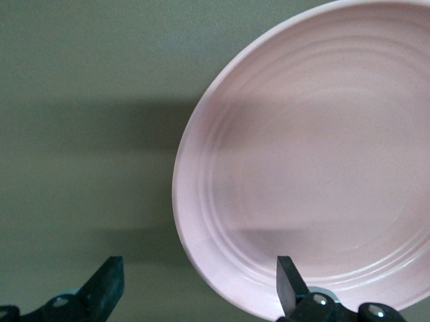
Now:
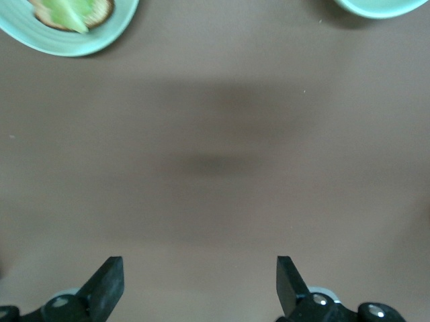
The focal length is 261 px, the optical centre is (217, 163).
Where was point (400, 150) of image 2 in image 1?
out of view
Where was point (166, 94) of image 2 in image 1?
out of view
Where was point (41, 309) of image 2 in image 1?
on the gripper
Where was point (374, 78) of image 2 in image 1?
out of view
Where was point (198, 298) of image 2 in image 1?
out of view
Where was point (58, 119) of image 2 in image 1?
out of view
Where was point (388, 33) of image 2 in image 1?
out of view
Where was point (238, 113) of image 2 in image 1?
out of view
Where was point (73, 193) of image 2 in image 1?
[18, 226]
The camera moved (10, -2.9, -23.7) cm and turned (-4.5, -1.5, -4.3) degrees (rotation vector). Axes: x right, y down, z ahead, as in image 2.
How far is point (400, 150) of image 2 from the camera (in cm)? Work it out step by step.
Match in image 1: out of view, so can't triangulate
Estimated depth ≈ 37.4 cm
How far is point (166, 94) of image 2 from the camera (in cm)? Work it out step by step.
Match in image 1: out of view, so can't triangulate
Estimated depth ≈ 34.7 cm
